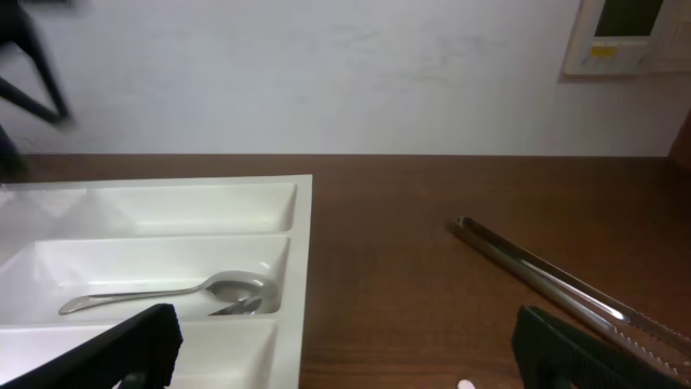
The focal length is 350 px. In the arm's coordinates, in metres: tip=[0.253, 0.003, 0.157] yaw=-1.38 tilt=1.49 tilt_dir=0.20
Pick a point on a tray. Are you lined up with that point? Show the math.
Tray: at (292, 259)
Spot straight below the gripper: below the picture
Gap right in the picture ≈ -0.045 m
Gap up in the picture ≈ 0.169 m
Picture right, in the arm's axes = (cos(yaw), sin(yaw)) = (cos(-1.38), sin(-1.38)) = (0.190, -0.982)
Picture up, in the arm's axes = (-sin(yaw), cos(yaw)) = (0.982, 0.190)
Move = gap right * picture right + gap up * picture up = -0.045 * (0.190, -0.982) + 0.169 * (0.982, 0.190) = (0.157, 0.076) m
Goal = tip + move = (0.253, 0.003) + (0.157, 0.076) = (0.410, 0.079) m
Distance to move = sqrt(0.157^2 + 0.076^2) = 0.174 m
Lined up (within 0.02 m)? 0.174 >= 0.02, so no
